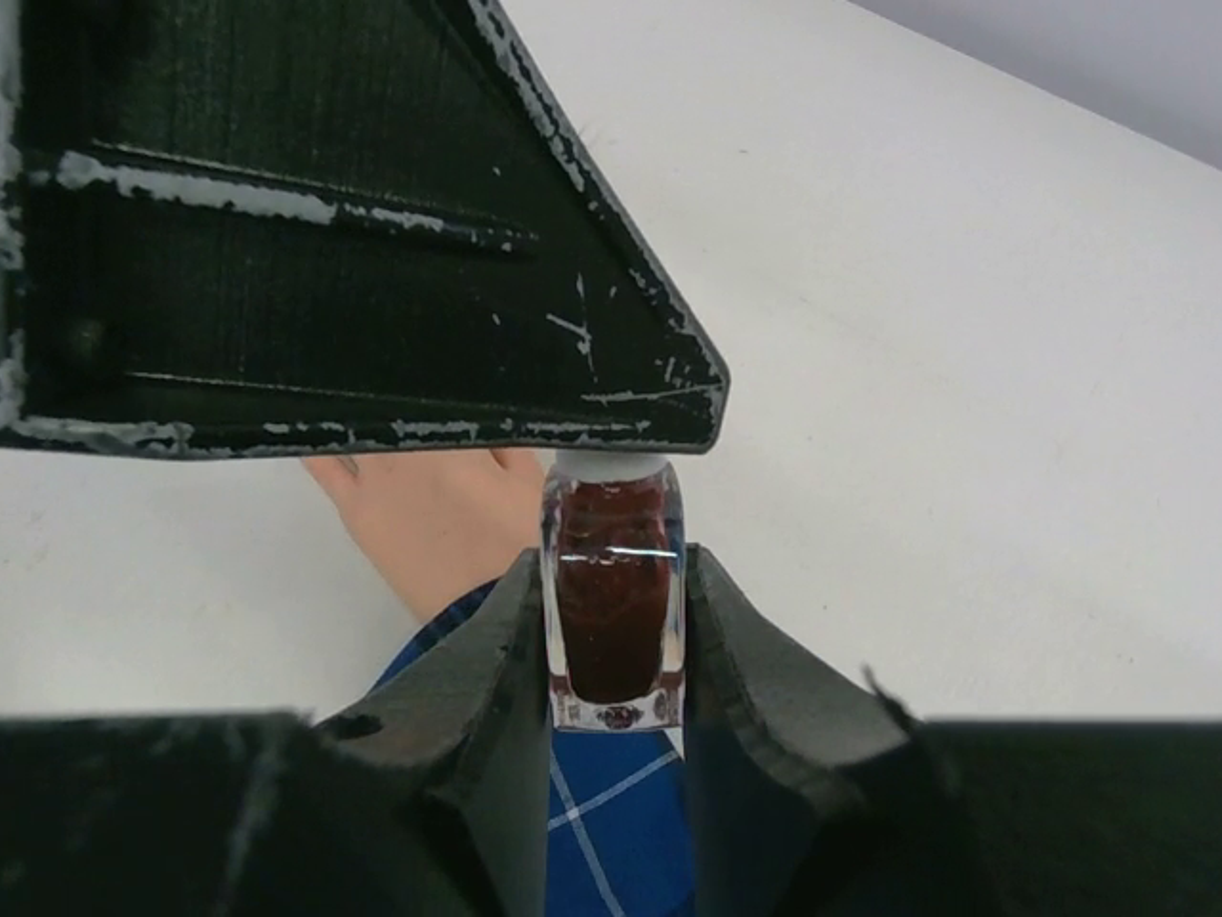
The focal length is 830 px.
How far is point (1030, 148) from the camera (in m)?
0.514
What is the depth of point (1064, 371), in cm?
43.1
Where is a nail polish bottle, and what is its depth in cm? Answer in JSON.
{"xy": [611, 497], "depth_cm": 11.6}
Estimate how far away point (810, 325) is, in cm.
43.8
